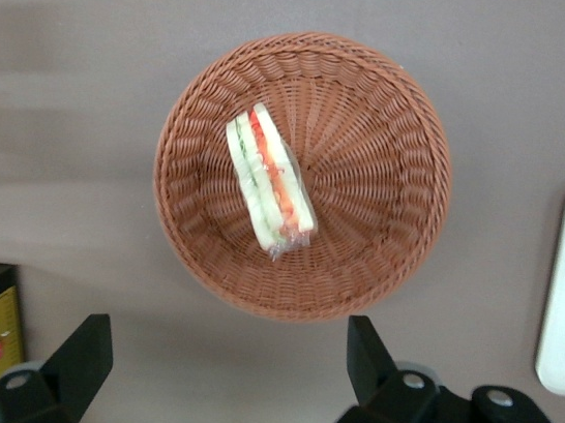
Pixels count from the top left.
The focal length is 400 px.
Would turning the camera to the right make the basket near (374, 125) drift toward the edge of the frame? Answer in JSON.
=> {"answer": "no"}
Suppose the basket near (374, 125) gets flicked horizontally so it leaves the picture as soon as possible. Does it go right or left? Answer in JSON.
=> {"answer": "right"}
